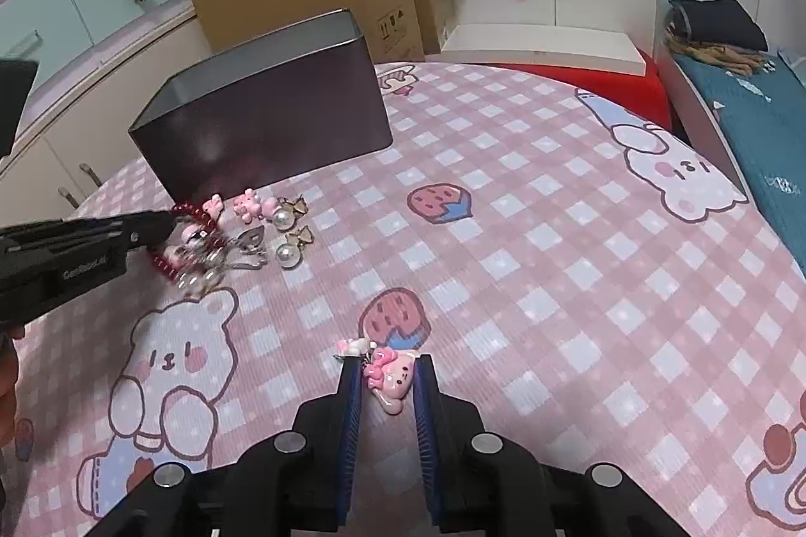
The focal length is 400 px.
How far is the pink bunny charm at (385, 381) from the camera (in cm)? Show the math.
True size ≈ 2.0 cm
Opposite edges: (380, 405), (393, 349)
Size in the image = √((393 − 380)² + (405 − 349)²) = 57 px
Distance = focal length × true size ÷ size in the image = 400 × 2.0 ÷ 57 = 14.0 cm
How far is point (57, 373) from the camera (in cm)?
16.8
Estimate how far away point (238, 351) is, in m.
0.154
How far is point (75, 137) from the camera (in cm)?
58.0
